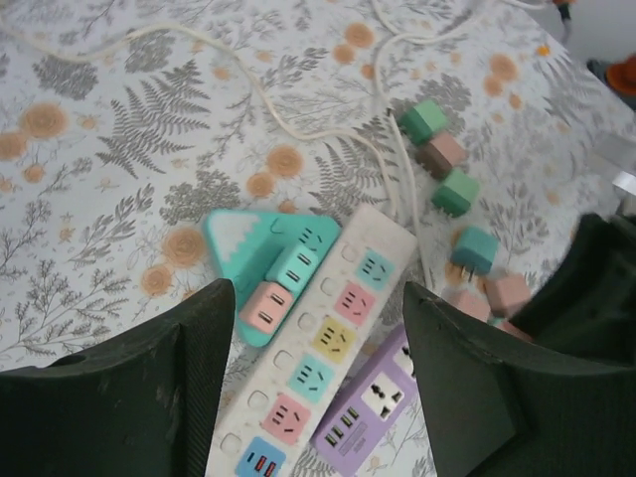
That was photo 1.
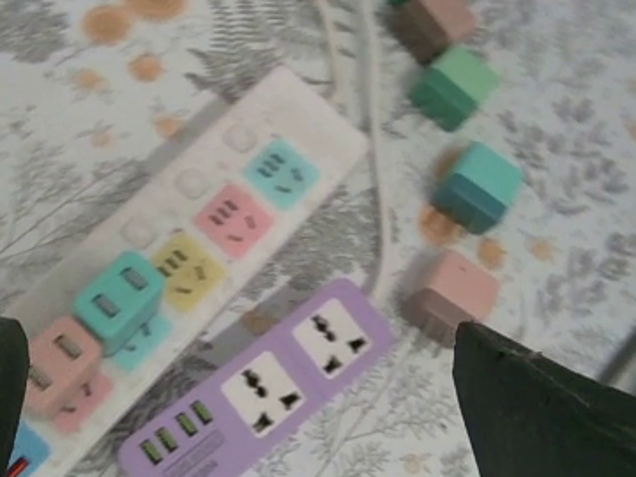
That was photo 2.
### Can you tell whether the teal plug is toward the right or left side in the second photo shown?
Right.

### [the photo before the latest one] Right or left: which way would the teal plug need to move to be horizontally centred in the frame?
Left.

